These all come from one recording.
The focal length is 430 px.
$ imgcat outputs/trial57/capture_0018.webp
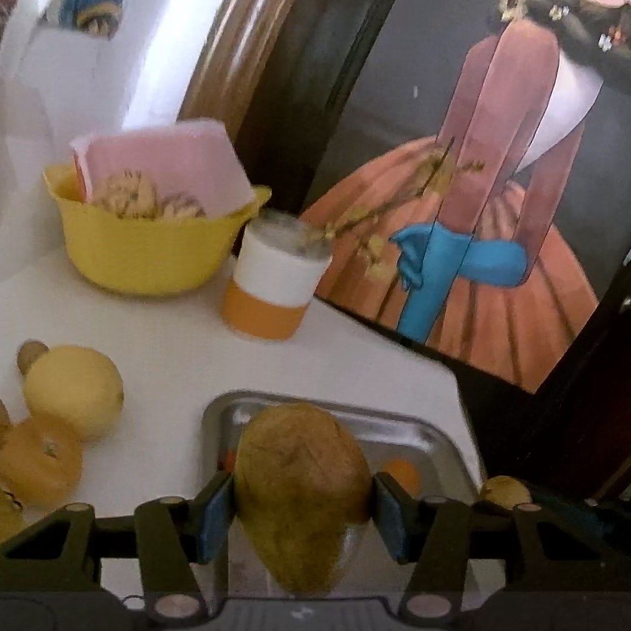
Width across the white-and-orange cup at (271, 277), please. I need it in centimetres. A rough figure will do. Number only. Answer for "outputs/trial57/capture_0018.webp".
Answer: 8
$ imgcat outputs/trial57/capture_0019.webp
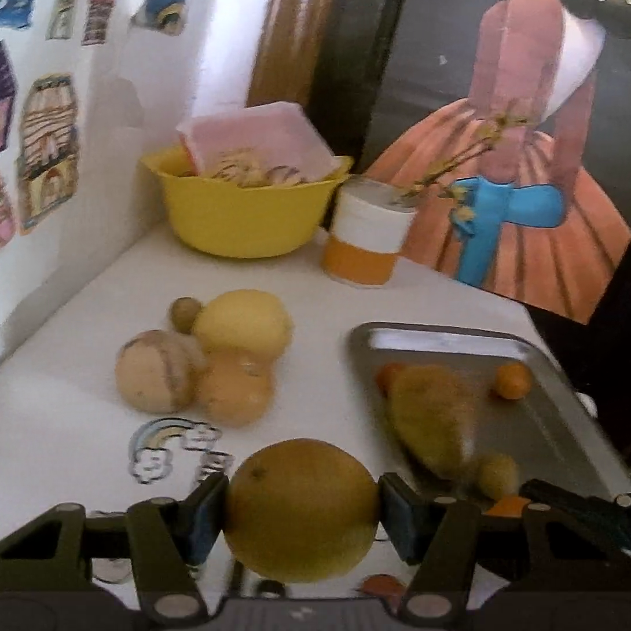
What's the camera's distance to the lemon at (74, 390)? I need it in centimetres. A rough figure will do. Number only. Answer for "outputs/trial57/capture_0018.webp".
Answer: 21
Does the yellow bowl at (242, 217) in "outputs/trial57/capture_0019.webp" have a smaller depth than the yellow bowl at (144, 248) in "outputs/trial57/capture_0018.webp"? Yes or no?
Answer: No
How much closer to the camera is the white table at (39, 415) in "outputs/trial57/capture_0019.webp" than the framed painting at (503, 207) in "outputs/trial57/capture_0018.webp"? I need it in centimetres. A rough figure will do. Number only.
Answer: 41
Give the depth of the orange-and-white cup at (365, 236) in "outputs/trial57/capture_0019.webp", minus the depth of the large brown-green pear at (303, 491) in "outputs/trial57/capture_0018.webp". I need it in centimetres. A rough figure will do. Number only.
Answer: 29
